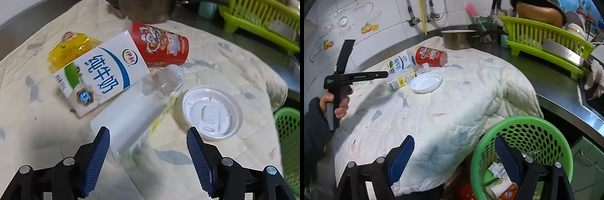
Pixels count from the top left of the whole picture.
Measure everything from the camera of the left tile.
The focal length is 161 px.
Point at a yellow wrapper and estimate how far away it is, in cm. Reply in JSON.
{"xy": [69, 49], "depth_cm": 23.3}
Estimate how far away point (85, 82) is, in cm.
18.0
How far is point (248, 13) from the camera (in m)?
0.41
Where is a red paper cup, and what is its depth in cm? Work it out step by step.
Position in the image: (160, 43)
Edges: (152, 66), (162, 29)
Apparent span = sqrt((162 - 152)^2 + (66 - 29)^2) = 38 px
Physical span ≈ 6.4 cm
Distance = focal length * physical span / apparent span = 161 * 6.4 / 38 = 27.1 cm
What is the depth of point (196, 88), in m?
0.25
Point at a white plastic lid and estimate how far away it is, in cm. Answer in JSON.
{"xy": [212, 112], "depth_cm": 23.0}
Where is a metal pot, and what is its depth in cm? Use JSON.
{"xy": [147, 2], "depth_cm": 38.2}
